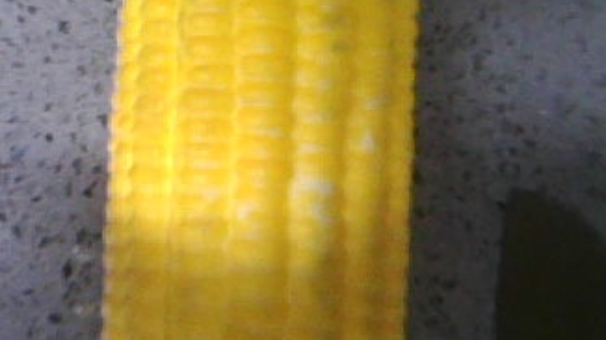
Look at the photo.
lateral gap from the fingertips to the corn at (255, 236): Right by 0.4 cm.
the corn forward separation from the gripper tips along the approach axis: 1.2 cm.
